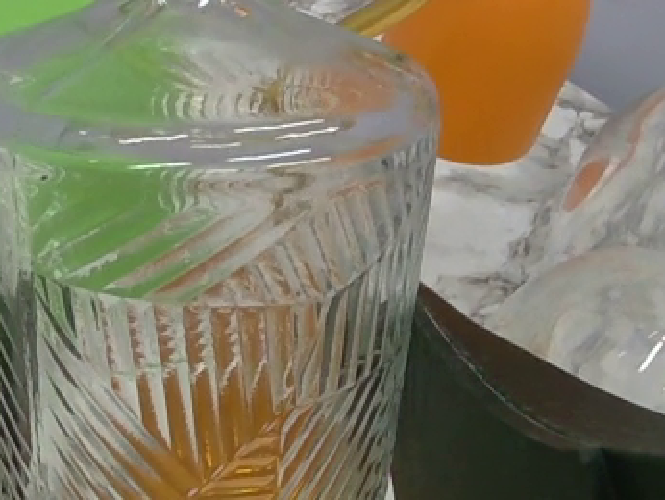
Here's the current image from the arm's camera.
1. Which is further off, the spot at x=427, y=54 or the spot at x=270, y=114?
the spot at x=427, y=54
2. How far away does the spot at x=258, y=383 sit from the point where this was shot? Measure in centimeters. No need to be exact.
9 centimetres
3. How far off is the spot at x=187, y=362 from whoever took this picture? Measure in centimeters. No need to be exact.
9 centimetres
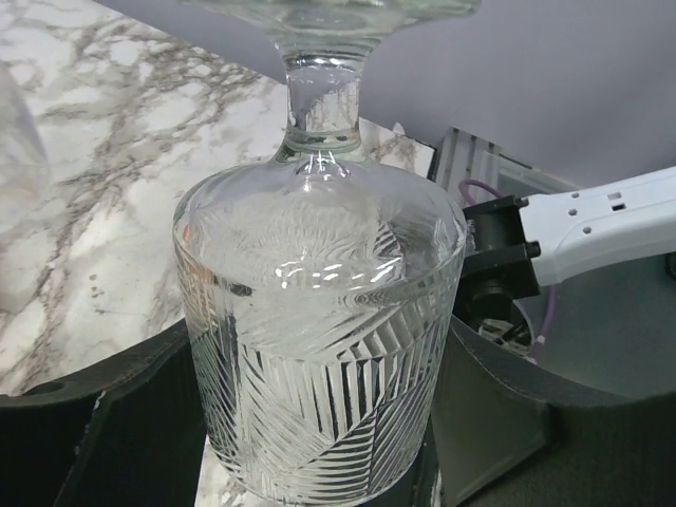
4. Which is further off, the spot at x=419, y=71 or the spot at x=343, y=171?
the spot at x=419, y=71
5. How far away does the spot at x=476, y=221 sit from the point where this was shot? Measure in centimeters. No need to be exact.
35 centimetres
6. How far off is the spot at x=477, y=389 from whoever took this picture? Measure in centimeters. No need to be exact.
9 centimetres
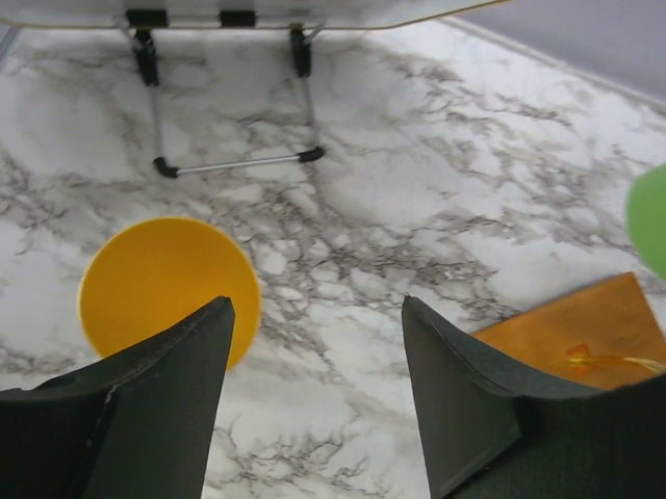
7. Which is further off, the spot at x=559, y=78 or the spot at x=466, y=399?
the spot at x=559, y=78
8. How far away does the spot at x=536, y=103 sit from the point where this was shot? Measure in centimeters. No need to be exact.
49 centimetres
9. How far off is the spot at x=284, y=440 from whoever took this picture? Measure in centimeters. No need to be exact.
34 centimetres
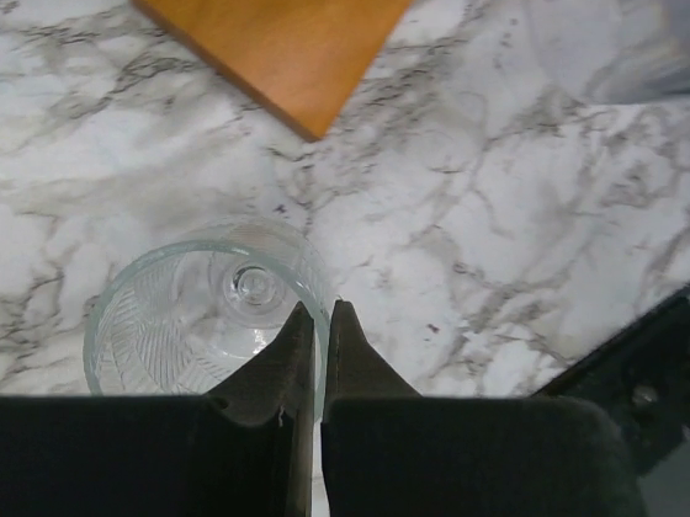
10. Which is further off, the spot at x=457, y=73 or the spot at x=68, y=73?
the spot at x=457, y=73
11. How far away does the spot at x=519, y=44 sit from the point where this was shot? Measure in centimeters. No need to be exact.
35 centimetres
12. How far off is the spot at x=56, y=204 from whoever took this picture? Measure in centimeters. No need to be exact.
24 centimetres
